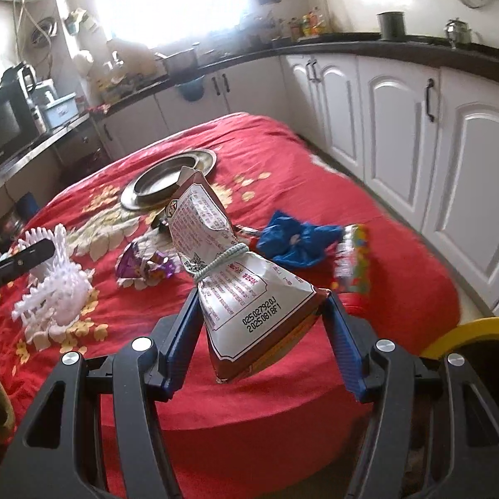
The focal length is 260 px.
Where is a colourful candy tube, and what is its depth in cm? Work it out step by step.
Position in the image: (355, 265)
Opposite edges: (333, 268), (369, 271)
Span in the image = √((369 − 333)² + (271 − 268)²) = 36 px
Physical span ≈ 3.0 cm
Distance = focal length × physical span / span in the image = 260 × 3.0 / 36 = 21.7 cm
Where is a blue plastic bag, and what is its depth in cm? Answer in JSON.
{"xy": [295, 242], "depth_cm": 23.9}
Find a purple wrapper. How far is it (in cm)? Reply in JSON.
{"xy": [141, 269], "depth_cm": 26.4}
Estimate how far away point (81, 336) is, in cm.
22.4
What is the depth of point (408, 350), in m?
0.173
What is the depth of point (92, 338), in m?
0.221
